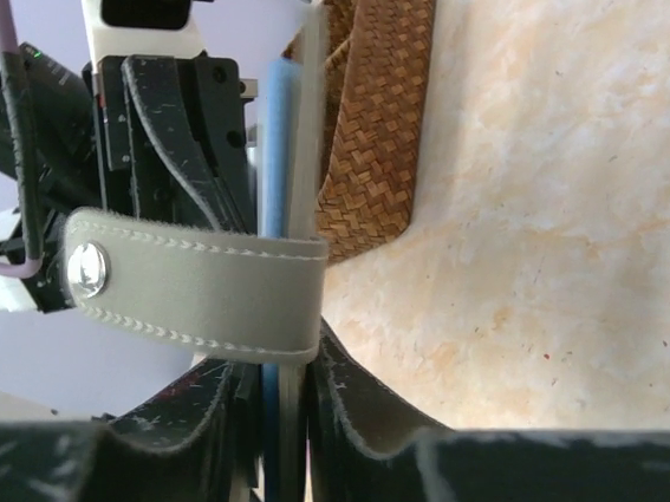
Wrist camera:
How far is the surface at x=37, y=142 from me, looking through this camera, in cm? Approximately 27.1 centimeters
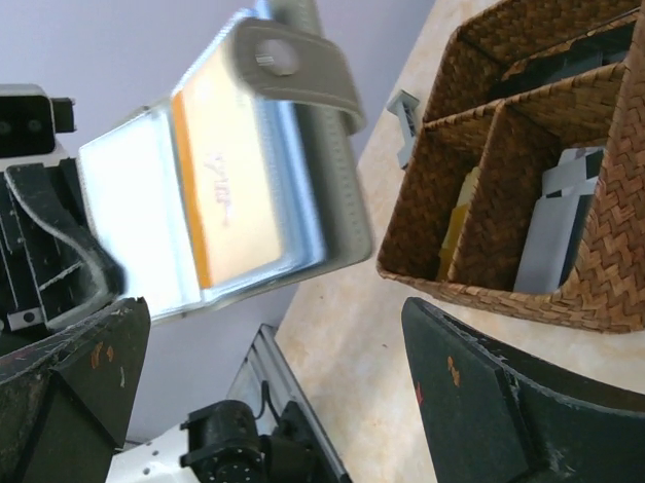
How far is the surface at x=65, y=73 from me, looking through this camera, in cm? Approximately 57.4 centimeters
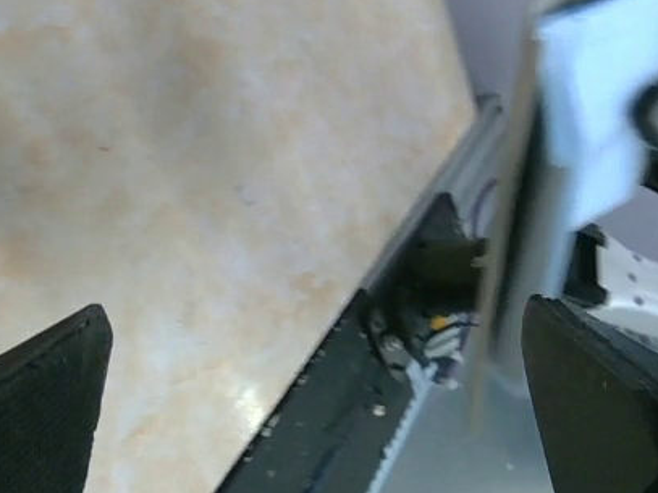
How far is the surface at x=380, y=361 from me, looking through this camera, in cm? Approximately 54.5 centimeters
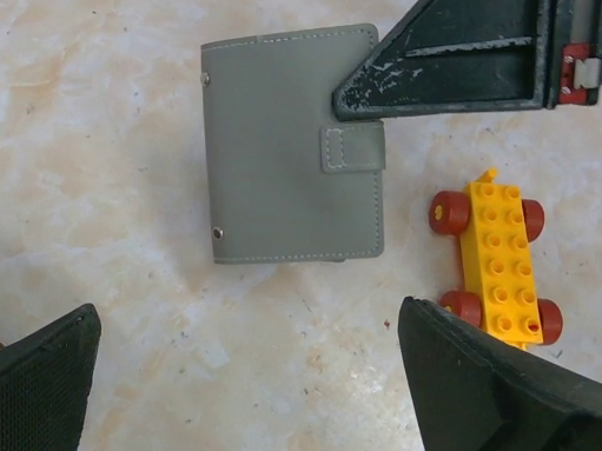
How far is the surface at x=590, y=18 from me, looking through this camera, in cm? Approximately 17.6 centimeters
